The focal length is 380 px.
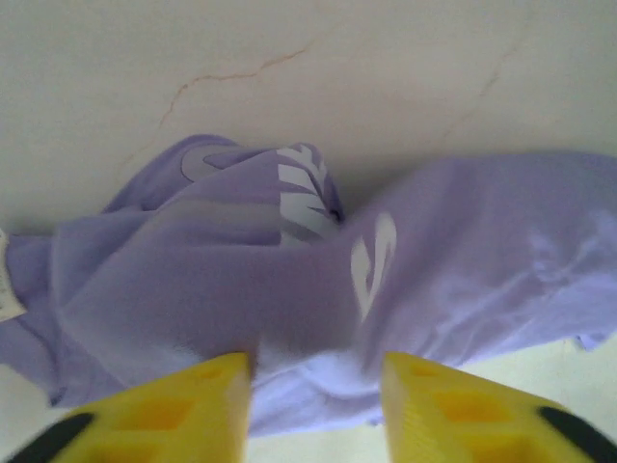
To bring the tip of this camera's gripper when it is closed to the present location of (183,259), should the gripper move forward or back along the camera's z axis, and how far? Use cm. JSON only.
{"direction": "forward", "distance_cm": 2.0}

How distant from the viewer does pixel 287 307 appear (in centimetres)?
10.8

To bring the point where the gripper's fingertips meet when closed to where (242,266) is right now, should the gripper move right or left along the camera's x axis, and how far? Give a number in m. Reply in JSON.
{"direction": "left", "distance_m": 0.021}

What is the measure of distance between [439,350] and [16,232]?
0.243m

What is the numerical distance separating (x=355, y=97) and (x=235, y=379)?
0.188m

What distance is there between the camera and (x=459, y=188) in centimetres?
23.7

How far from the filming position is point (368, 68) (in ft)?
0.731

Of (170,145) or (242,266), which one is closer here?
(242,266)

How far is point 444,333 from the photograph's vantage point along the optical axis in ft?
0.721

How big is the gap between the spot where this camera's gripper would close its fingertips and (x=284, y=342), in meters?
0.013

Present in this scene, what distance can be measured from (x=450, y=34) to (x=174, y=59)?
0.164 meters

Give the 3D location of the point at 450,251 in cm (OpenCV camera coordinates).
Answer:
(8.2, 1.2, 21.9)

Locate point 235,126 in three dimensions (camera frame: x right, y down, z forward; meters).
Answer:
(-0.041, -0.059, 0.213)

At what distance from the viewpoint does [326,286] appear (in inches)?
4.58

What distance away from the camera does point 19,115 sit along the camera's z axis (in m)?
0.189

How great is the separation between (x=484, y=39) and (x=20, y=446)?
1.231ft

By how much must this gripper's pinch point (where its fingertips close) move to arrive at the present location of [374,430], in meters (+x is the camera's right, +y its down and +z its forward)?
(0.047, 0.114, 0.187)

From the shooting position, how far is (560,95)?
256 millimetres

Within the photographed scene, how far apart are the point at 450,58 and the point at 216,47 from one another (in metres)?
0.141

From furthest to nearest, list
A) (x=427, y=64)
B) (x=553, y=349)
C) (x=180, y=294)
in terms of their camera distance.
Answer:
(x=553, y=349) > (x=427, y=64) > (x=180, y=294)

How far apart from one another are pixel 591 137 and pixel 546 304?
12.7 centimetres

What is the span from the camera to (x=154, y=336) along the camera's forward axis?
10.2cm

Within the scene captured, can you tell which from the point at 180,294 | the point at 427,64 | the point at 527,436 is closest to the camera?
the point at 527,436

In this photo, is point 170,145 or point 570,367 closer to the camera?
point 170,145

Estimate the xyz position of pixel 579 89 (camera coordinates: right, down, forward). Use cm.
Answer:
(18.6, -9.7, 25.8)

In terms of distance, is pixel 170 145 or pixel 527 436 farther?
pixel 170 145

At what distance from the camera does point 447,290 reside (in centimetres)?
21.7
